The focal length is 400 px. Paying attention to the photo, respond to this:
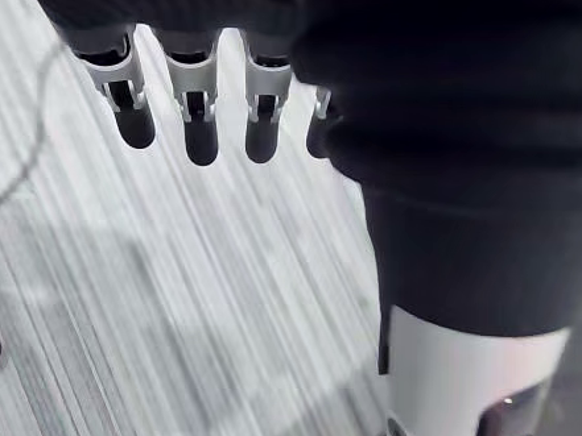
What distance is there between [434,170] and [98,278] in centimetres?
61.8

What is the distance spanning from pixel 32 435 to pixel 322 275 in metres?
0.553

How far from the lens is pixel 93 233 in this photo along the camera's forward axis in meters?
0.596

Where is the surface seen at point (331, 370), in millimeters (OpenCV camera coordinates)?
(81, 308, 809)

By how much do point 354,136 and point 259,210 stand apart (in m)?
0.738

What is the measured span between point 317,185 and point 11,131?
23.11 inches

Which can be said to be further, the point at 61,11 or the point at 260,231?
the point at 260,231

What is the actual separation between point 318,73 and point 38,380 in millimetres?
616

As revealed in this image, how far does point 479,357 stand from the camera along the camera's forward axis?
0.244 feet

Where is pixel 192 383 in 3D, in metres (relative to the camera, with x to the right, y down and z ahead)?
(-0.159, 0.266, 0.637)

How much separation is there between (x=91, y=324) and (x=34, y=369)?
85 millimetres

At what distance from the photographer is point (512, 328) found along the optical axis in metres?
0.066

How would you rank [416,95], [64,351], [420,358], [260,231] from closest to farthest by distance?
1. [416,95]
2. [420,358]
3. [64,351]
4. [260,231]

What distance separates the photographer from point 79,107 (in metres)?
0.631

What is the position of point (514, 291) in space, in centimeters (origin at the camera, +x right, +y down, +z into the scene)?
(3.5, 1.2, 6.4)

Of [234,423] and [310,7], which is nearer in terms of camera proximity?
[310,7]

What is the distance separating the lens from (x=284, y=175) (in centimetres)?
86.3

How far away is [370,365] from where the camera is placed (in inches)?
34.34

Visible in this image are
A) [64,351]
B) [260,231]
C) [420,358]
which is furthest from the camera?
[260,231]

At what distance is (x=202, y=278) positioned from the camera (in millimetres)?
691

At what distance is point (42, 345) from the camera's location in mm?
530

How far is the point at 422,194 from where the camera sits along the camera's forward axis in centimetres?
6.1
